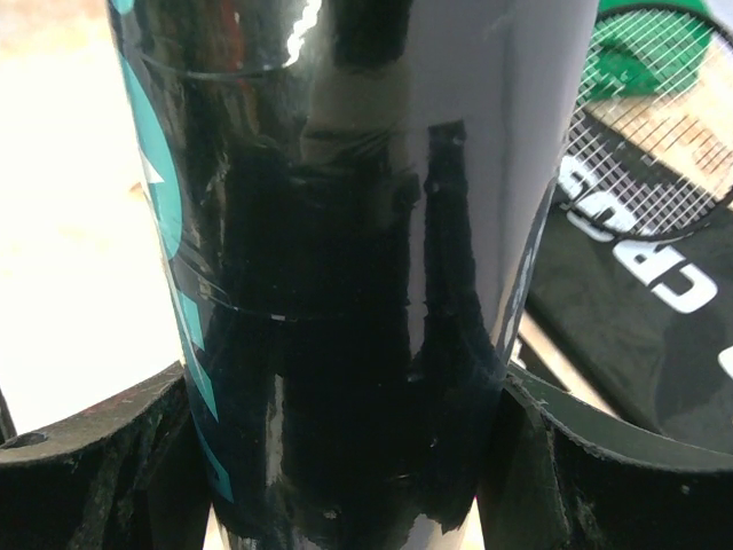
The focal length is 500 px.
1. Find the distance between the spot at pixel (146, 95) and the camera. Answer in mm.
63 mm.
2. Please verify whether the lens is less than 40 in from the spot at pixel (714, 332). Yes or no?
Yes.
